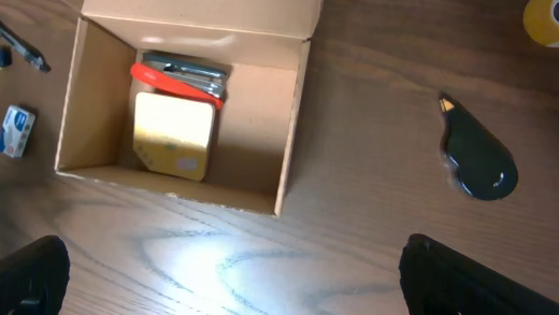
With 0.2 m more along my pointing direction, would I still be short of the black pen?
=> Yes.
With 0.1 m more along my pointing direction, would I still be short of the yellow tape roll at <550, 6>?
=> Yes.
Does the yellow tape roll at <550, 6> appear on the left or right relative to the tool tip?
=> Right.
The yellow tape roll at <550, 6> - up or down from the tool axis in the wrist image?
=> Up.
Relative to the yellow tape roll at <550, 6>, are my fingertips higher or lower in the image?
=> Lower.
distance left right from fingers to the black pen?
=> Left 0.239 m.
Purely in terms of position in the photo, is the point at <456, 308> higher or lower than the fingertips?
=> Lower.
